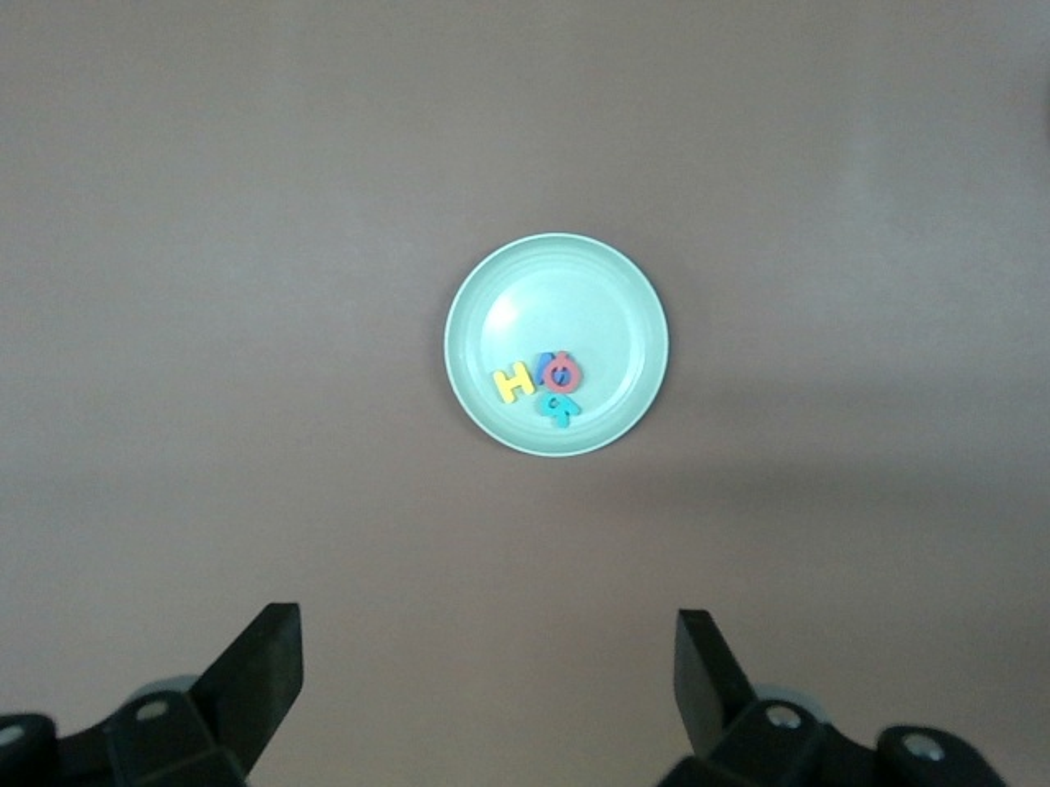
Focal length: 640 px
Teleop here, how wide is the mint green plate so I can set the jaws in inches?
about 7.9 inches
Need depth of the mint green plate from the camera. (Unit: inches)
about 23.1 inches
